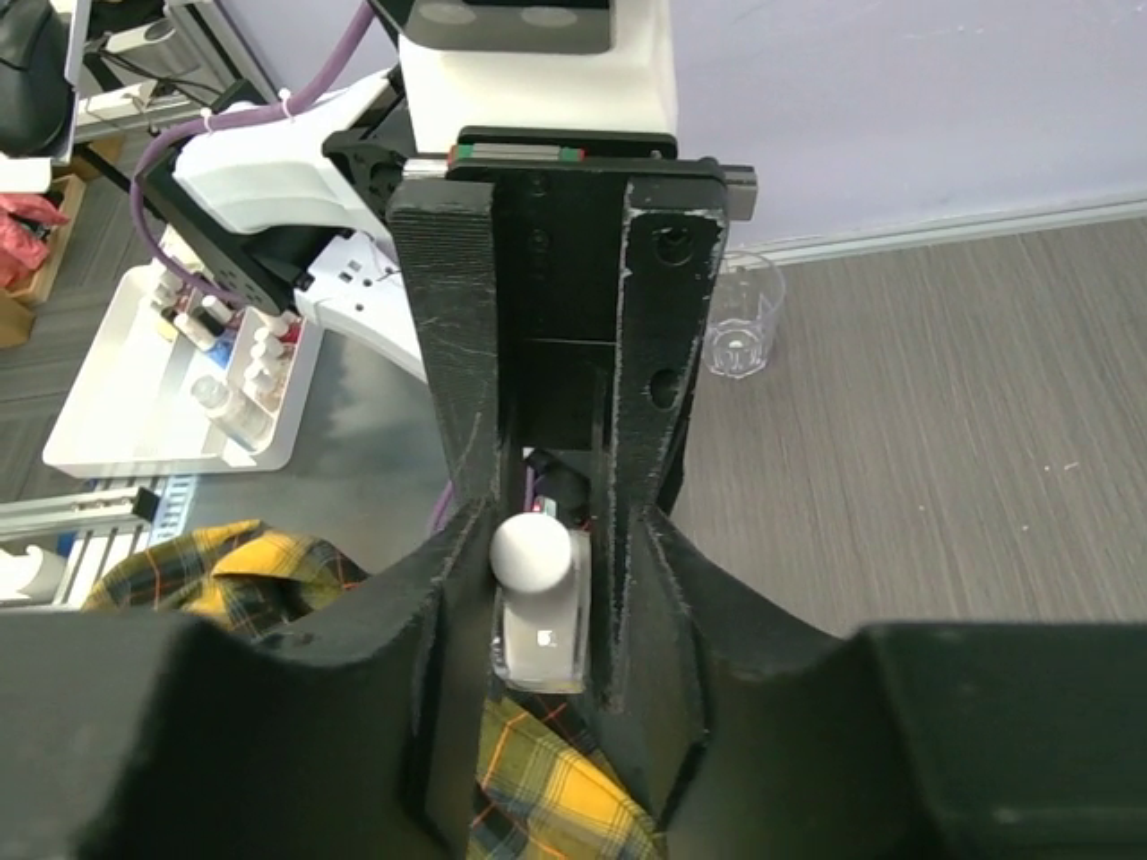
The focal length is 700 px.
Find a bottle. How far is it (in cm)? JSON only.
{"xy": [228, 407], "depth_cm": 63.1}
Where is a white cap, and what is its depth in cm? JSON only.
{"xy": [531, 550], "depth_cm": 12.6}
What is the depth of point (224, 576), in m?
0.510
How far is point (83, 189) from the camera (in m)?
2.524
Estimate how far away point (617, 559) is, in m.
0.165
